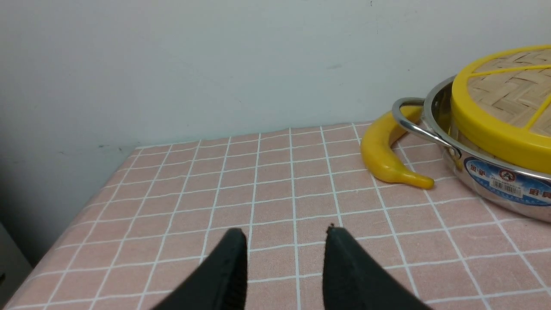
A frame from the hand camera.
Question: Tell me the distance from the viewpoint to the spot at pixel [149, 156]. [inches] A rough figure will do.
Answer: 22

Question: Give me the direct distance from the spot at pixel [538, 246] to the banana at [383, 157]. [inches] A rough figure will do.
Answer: 6

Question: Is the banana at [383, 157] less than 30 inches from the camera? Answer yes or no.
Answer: Yes.

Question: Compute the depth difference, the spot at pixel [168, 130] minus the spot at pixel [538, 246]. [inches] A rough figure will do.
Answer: 10

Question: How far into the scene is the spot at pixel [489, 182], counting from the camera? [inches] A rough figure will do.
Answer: 14

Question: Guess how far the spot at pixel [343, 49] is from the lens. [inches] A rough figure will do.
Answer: 20

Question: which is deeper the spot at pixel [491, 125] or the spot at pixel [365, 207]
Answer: spot at pixel [365, 207]

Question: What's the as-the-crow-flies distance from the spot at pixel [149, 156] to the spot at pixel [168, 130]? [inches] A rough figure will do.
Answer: 2

